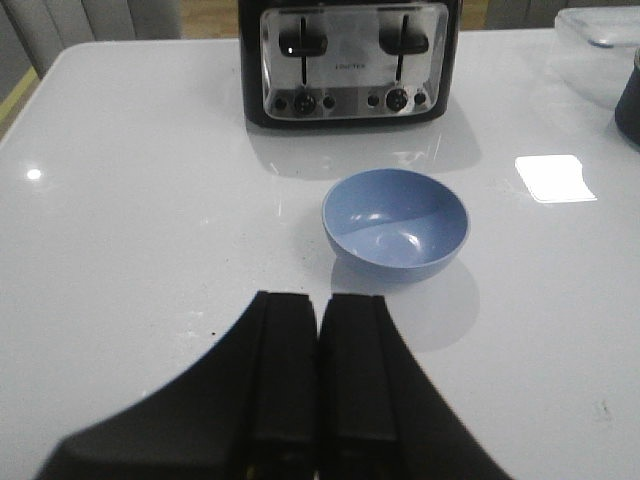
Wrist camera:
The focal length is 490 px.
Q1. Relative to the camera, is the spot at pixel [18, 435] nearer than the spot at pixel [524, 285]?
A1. Yes

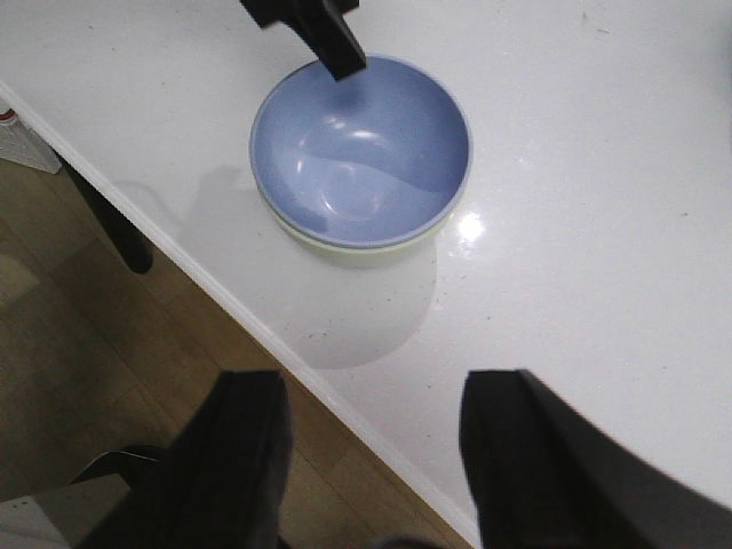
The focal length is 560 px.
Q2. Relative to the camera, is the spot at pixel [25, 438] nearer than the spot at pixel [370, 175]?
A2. No

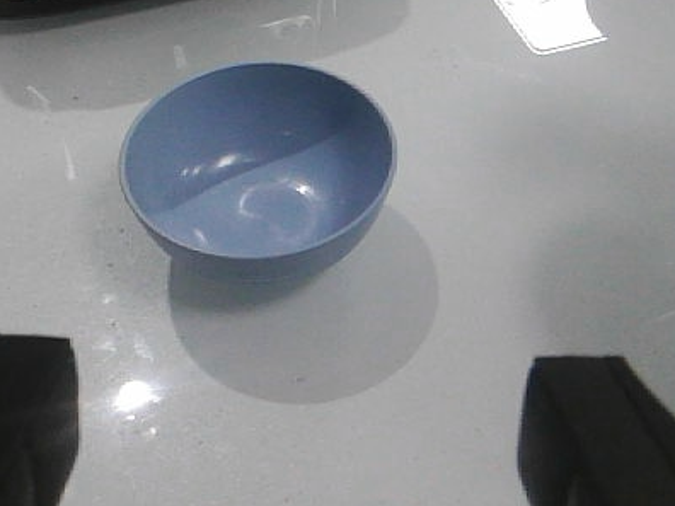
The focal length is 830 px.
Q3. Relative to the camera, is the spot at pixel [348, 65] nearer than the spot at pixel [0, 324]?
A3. No

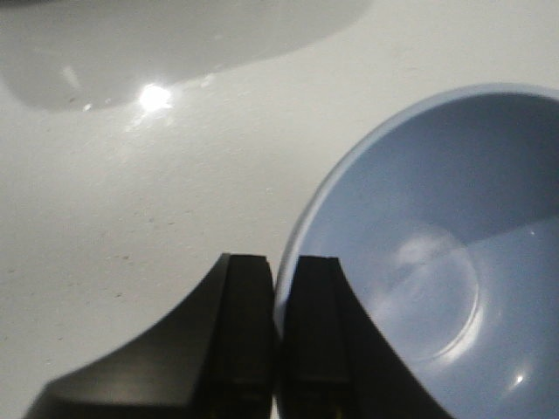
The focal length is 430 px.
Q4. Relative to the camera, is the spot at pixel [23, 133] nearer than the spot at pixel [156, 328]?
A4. No

